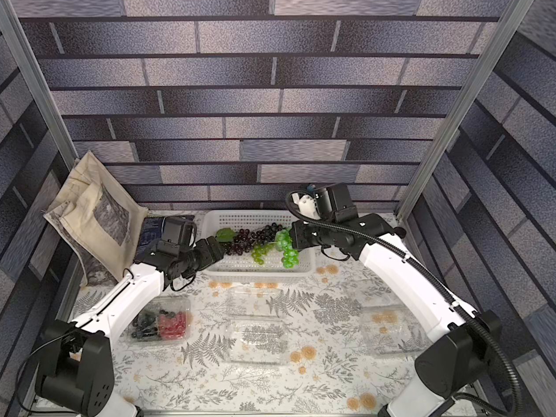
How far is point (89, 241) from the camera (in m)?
0.927
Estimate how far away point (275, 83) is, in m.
0.914
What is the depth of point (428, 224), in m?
1.118
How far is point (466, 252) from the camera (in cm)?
93.1
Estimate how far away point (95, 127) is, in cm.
99.9
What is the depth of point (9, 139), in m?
0.791
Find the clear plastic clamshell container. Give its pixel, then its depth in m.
(163, 319), 0.888 m
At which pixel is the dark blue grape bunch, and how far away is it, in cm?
(145, 324), 87.9 cm
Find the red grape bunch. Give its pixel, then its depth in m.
(173, 327), 0.867 m
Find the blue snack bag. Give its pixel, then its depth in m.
(151, 229), 1.120 m
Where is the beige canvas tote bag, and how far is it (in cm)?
(97, 220), 94.6 cm
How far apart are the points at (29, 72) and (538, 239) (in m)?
1.296
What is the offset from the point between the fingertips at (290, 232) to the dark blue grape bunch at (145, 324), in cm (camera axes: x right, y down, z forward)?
-39.3, 25.1, 4.2
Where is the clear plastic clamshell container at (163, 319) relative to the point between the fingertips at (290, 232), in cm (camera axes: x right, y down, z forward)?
-34.6, 24.0, 5.1
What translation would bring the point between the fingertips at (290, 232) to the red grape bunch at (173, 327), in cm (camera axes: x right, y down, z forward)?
-31.3, 25.8, 3.0
